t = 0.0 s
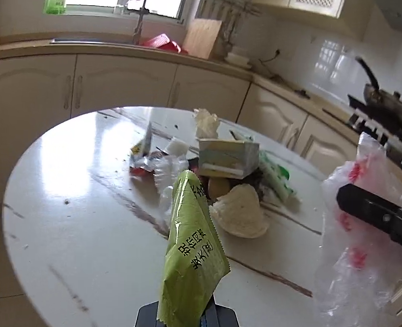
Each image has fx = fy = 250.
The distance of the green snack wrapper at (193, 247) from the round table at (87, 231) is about 14.5 centimeters.
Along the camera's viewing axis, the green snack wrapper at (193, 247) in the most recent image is 9.6 centimeters out.
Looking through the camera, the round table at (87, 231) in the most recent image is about 20.3 centimeters away.
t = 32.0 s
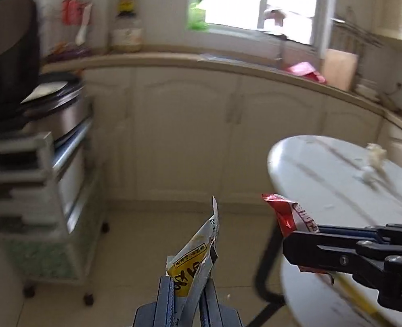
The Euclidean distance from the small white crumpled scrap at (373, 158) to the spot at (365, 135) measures 87.9 centimeters.
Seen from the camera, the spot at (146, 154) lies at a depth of 110.1 centimeters.
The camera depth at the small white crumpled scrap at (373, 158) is 46.0 centimeters.
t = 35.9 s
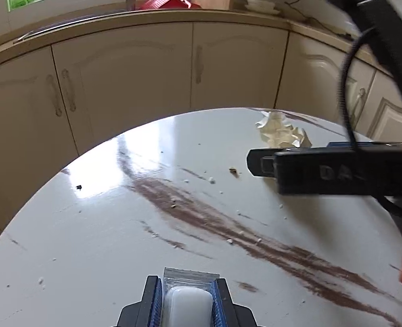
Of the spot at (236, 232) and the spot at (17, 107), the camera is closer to the spot at (236, 232).
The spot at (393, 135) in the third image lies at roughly 65.2 centimeters from the camera.
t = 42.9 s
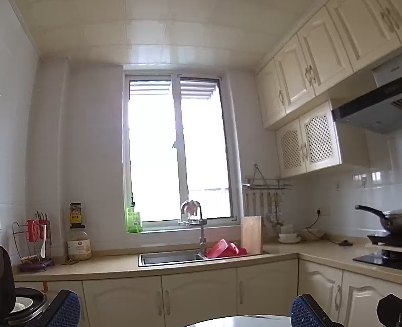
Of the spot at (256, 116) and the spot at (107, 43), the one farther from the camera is the spot at (256, 116).
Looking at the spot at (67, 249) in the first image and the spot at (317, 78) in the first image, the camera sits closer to the spot at (67, 249) in the first image.
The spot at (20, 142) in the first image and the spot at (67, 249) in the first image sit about 86.0 centimeters from each other.
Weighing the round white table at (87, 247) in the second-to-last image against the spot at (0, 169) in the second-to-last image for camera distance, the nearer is the round white table at (87, 247) in the second-to-last image.
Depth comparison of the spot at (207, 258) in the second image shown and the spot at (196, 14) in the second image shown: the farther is the spot at (196, 14) in the second image shown.
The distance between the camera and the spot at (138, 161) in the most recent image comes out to 207.3 centimeters.
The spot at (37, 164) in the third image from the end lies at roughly 53.3 centimeters from the camera.
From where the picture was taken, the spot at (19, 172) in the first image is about 24.2 centimeters away.
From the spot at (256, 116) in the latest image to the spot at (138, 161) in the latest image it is 113.0 centimeters.
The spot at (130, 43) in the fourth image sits 201.1 centimeters from the camera.
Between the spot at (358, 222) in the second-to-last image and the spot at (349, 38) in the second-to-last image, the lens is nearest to the spot at (358, 222) in the second-to-last image.
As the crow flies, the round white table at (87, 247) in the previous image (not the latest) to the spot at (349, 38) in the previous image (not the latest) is 142.7 centimeters.
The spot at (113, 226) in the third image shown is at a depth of 17.0 centimeters.
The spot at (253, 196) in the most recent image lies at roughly 214.6 centimeters from the camera.
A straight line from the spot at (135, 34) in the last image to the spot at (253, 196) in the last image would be 167.1 centimeters long.
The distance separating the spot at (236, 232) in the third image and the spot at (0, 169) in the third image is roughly 77.3 centimeters.
